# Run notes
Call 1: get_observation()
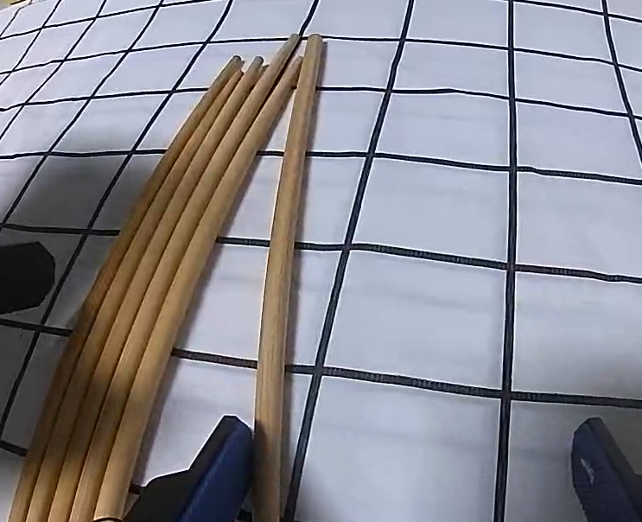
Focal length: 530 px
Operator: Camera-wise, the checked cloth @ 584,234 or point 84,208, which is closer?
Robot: The checked cloth @ 584,234.
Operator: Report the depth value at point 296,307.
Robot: 5.6 in.
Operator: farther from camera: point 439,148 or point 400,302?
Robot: Point 439,148.
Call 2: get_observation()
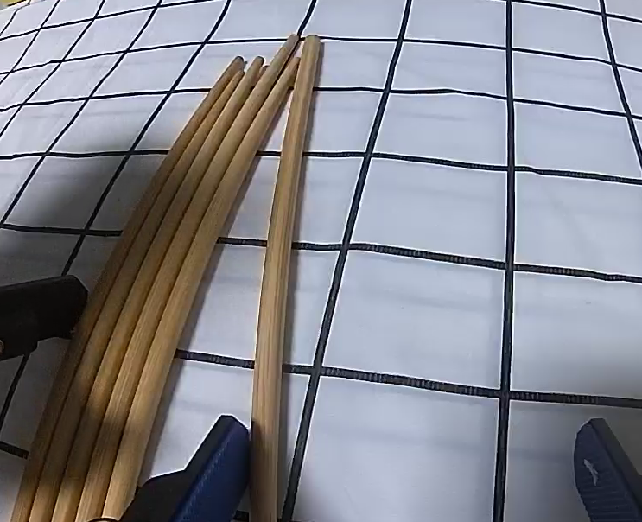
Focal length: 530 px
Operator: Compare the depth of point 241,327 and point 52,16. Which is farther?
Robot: Point 52,16.
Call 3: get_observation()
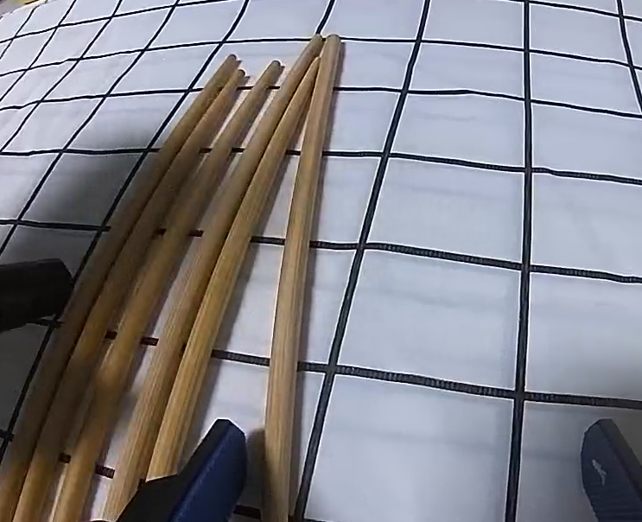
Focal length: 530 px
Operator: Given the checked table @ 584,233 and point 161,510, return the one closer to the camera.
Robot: Point 161,510.
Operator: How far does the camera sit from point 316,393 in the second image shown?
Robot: 4.9 in.
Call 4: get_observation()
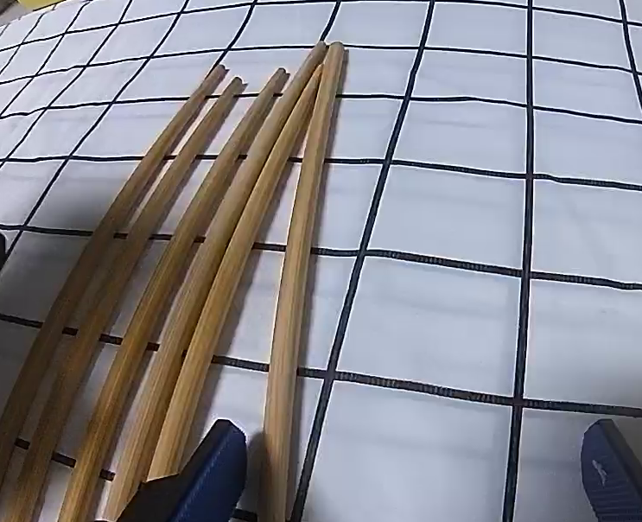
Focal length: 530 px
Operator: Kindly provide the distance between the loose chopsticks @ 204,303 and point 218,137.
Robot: 3.0 in.
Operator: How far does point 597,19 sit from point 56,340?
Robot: 10.2 in.
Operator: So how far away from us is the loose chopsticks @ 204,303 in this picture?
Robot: 5.9 in.
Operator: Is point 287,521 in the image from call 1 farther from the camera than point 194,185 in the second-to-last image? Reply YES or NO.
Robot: NO.
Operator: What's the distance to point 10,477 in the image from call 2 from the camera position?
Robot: 4.8 in.
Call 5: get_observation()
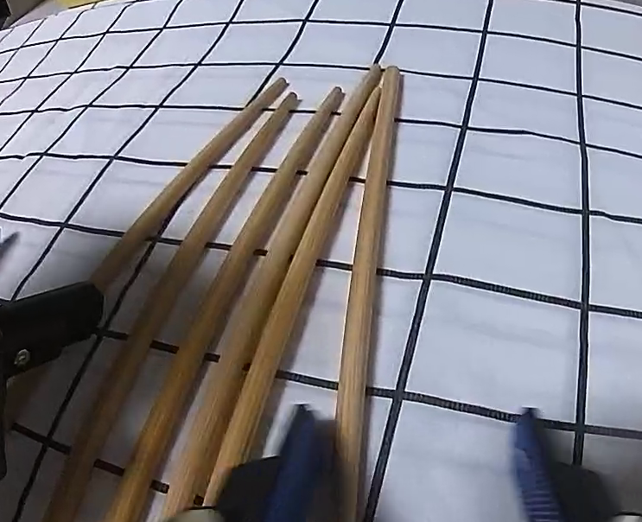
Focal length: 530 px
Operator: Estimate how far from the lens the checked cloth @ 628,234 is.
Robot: 5.9 in.
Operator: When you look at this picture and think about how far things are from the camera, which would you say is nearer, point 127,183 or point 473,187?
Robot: Point 473,187.
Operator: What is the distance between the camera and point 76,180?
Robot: 8.2 in.
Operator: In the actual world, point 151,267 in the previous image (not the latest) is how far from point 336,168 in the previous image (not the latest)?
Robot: 2.7 in.
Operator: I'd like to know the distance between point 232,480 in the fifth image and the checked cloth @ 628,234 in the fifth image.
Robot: 5.5 in.
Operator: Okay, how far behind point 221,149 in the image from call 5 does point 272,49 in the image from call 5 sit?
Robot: 2.0 in.
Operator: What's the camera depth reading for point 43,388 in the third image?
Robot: 5.5 in.
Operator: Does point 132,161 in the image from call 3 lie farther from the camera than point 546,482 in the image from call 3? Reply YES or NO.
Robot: YES.
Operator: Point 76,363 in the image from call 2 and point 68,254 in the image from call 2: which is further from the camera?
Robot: Point 68,254 in the image from call 2.
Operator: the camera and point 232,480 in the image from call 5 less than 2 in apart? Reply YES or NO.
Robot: NO.
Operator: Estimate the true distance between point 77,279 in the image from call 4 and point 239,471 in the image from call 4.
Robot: 3.7 in.
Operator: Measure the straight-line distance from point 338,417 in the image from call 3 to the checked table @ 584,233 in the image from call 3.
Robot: 3.5 in.
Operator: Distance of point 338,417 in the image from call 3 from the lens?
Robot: 4.8 in.
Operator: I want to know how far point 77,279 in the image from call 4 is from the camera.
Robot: 6.6 in.
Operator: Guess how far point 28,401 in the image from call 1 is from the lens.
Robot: 5.4 in.
